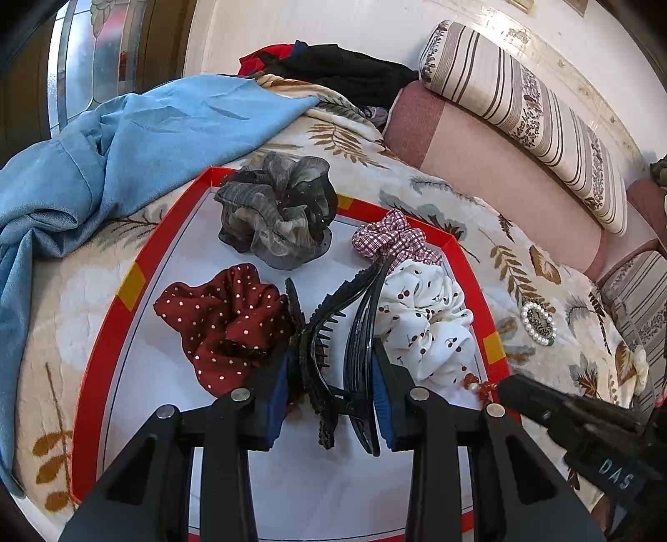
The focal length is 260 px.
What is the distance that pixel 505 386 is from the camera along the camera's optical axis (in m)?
0.12

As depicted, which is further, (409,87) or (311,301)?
(409,87)

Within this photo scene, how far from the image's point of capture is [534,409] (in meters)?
0.09

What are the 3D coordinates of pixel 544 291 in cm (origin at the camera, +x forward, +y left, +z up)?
(32.6, -36.2, -2.0)

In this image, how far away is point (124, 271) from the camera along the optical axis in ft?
0.46

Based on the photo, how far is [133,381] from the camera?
100 millimetres

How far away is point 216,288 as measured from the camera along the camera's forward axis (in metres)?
0.12

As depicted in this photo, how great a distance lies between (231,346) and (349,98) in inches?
24.05

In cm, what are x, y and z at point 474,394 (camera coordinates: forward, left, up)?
(16.2, -11.1, -8.9)

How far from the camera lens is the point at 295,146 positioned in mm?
344

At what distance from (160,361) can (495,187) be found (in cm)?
65.2

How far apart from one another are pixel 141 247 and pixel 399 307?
0.19 meters

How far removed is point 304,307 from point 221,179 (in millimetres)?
144

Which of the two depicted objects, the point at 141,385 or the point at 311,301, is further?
the point at 311,301

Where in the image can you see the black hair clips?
(334, 334)

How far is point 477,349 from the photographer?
18.9cm

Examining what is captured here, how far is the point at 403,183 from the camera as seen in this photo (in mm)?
372

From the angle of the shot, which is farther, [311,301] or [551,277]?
[551,277]
